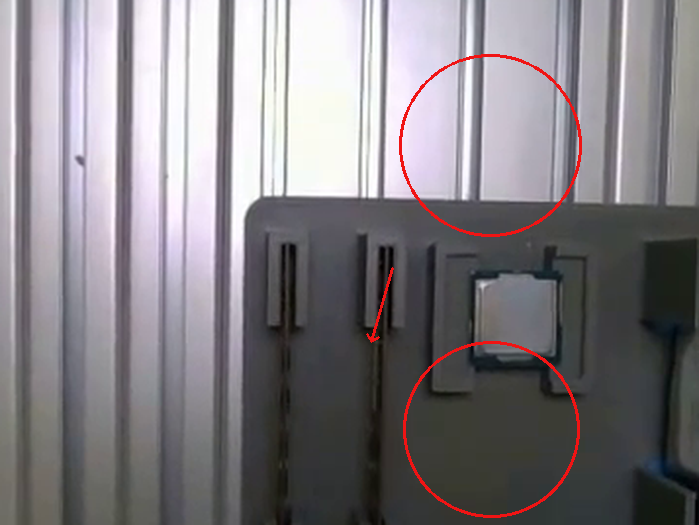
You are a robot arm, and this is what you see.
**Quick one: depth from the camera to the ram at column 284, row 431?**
298 mm

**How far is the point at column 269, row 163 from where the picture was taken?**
310 mm

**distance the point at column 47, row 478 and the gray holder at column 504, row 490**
184 mm

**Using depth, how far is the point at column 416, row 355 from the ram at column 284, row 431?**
60 mm

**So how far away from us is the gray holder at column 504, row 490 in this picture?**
312 mm

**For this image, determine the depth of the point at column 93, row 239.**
301 mm

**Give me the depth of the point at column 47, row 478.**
297 mm

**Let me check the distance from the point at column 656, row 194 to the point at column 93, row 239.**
230 mm

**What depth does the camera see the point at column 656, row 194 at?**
330 mm

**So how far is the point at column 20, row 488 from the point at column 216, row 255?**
123 mm

